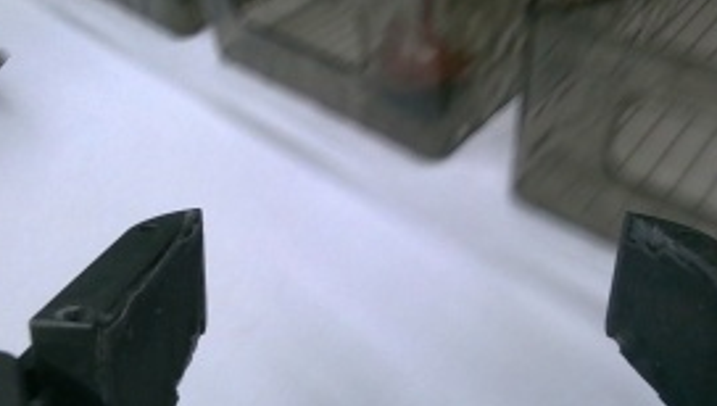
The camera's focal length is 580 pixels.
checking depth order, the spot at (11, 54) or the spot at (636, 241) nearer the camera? The spot at (636, 241).
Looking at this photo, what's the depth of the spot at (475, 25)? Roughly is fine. 21 centimetres.
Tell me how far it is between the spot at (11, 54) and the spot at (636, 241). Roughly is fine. 36 centimetres.
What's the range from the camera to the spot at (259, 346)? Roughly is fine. 18 centimetres.
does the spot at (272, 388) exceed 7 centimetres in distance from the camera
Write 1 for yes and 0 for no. 1
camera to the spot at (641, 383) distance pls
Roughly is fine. 16 centimetres.
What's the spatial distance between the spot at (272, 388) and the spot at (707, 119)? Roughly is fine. 14 centimetres.
